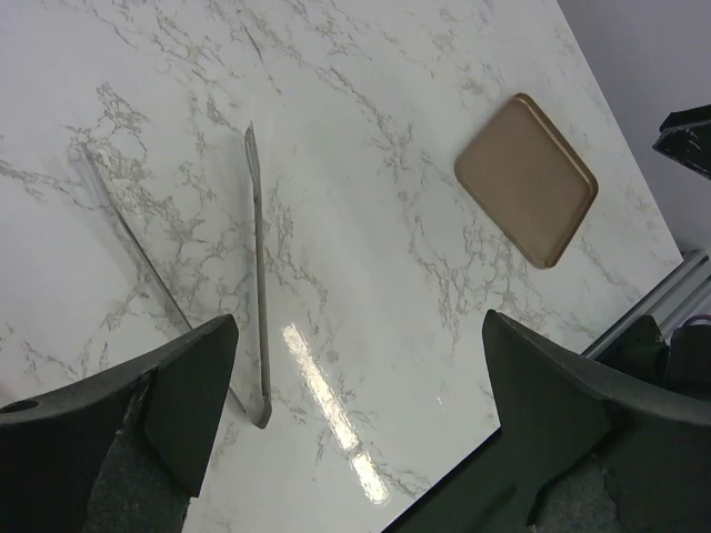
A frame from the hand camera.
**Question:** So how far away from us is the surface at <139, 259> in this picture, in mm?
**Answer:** Looks like 368 millimetres.

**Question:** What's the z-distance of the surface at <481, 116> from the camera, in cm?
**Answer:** I'd estimate 56.3 centimetres.

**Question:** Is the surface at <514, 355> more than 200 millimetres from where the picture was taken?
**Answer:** no

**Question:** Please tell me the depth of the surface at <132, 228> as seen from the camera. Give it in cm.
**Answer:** I'd estimate 37.0 centimetres.

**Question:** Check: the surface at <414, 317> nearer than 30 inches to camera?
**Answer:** yes

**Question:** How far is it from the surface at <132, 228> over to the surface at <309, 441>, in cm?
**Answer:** 24.5 centimetres or so.

